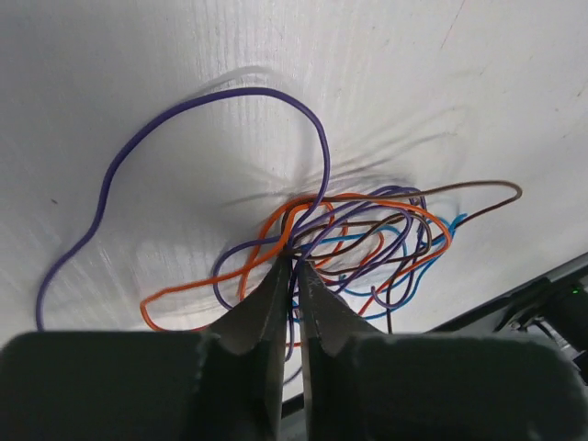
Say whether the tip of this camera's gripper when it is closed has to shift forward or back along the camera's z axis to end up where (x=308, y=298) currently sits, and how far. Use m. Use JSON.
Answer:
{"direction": "back", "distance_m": 0.049}

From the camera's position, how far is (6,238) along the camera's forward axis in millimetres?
88

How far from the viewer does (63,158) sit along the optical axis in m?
0.082

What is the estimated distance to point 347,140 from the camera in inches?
4.71

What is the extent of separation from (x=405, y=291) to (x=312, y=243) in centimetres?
11.0

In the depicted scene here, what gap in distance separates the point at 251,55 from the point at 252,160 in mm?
30

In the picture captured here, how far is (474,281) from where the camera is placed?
293mm

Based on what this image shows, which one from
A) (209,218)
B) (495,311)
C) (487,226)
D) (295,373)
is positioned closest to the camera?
(209,218)

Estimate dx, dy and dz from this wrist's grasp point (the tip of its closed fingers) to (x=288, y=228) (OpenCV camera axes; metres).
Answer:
(-0.001, -0.016, -0.018)

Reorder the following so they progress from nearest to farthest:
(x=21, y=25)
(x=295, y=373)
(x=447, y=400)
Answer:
(x=447, y=400) < (x=21, y=25) < (x=295, y=373)

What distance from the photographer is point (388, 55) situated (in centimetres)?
10.4

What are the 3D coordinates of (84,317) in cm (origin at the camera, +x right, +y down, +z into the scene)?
(-7.1, 3.0, 11.9)

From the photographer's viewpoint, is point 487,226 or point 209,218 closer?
point 209,218

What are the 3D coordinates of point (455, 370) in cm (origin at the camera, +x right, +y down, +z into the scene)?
(1.4, 1.2, 3.1)

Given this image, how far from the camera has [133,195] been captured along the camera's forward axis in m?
0.096

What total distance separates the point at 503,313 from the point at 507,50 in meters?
0.374

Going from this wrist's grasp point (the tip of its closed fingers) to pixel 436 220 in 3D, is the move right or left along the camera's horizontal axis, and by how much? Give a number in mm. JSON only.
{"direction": "right", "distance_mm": 66}

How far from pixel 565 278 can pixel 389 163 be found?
0.436 metres

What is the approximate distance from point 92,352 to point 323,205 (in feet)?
0.358

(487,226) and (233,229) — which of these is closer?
(233,229)

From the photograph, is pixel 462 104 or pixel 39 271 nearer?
pixel 39 271

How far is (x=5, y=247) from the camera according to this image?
0.090m

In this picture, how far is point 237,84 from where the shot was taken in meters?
0.089

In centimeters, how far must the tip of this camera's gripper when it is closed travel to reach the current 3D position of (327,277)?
3.4

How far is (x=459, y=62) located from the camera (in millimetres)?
118

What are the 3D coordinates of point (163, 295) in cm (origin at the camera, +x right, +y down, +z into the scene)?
(-4.8, 2.5, 13.1)
